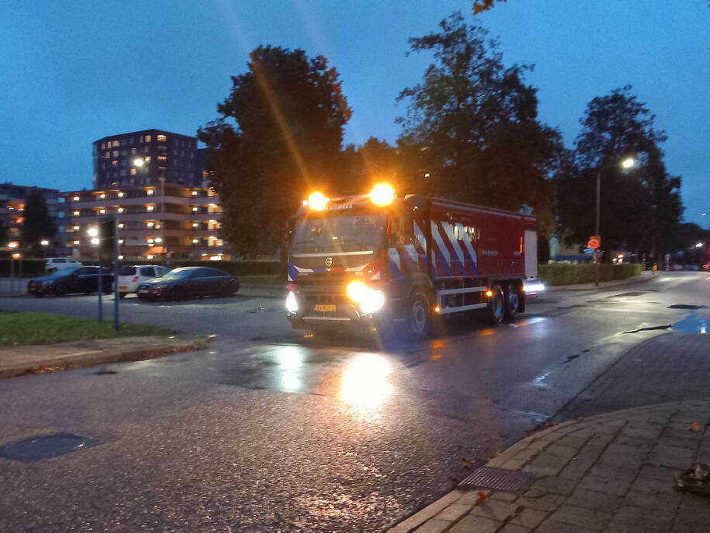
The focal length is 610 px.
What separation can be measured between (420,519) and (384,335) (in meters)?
9.35

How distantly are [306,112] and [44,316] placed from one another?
26.5 m

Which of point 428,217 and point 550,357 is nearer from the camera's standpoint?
point 550,357

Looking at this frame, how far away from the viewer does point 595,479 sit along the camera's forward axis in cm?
441

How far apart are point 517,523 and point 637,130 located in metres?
58.1

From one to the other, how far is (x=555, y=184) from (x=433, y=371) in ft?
112

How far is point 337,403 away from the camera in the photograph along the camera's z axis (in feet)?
23.5

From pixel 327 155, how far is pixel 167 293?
17638 millimetres

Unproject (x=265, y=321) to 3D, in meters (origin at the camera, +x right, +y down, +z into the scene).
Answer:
(-2.55, 1.57, 17.25)

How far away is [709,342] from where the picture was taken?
464 inches

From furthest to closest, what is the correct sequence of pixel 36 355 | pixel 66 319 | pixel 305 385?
pixel 66 319
pixel 36 355
pixel 305 385

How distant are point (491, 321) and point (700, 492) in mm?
12264

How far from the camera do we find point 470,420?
6466 millimetres

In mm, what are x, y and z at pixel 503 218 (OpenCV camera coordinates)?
(4155, -1350, 17039)

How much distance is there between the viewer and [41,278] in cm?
2918

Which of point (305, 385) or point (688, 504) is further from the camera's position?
point (305, 385)

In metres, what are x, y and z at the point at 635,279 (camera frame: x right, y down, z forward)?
(22.93, 1.08, 50.02)

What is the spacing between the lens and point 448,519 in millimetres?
3828

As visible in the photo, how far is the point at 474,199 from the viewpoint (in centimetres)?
3638

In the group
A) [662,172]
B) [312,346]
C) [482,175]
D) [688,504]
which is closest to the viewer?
[688,504]

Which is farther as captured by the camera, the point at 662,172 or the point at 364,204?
the point at 662,172

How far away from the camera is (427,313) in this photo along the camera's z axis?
13420 millimetres

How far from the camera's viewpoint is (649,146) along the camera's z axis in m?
54.7
